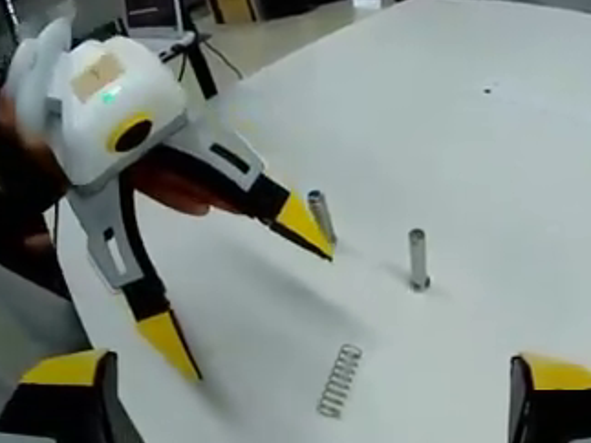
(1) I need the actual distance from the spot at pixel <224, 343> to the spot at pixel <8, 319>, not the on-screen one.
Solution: Around 22.3 cm
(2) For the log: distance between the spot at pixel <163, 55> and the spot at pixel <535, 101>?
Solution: Around 57.6 cm
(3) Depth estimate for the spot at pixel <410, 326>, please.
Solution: Around 27.3 cm
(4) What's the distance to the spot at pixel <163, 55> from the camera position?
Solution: Around 57.0 cm
